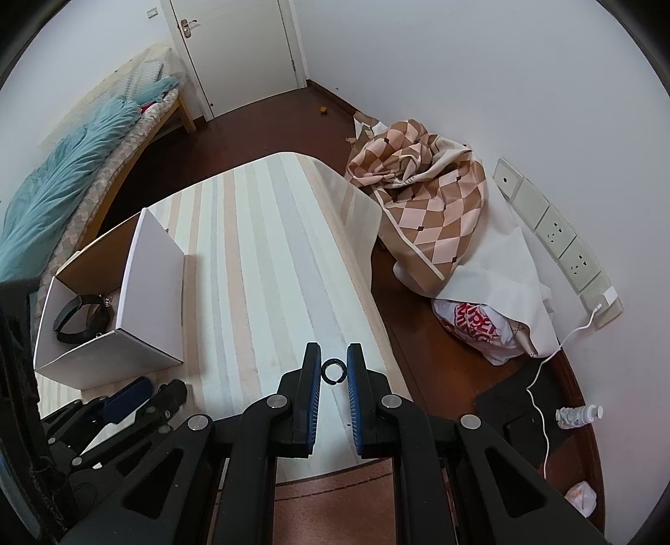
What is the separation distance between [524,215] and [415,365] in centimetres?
45.2

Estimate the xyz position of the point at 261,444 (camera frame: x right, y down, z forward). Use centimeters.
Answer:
(-1.9, 4.1, 5.6)

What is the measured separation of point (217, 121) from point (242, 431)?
7.808 ft

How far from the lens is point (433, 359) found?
575 millimetres

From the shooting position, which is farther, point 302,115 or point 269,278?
point 302,115

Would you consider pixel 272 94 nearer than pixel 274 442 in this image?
No

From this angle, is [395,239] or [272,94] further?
[272,94]

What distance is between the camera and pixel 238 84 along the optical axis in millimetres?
1594

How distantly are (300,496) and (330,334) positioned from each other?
11.3 centimetres

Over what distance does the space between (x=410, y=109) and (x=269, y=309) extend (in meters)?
0.909

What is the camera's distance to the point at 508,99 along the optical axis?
34.7cm

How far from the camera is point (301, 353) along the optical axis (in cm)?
17.0

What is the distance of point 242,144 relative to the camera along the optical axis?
4.316 ft

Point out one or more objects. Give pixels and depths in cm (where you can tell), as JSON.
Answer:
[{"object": "checked cloth", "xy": [423, 210], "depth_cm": 56.3}, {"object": "plastic bag", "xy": [478, 327], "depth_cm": 42.7}, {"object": "teal blanket", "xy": [63, 197]}]

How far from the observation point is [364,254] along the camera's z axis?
36.7cm

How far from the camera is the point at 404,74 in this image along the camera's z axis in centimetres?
64.9

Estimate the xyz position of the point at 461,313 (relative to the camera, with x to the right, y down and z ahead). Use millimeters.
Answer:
(259, 57, 475)

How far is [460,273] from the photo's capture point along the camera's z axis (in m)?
0.513
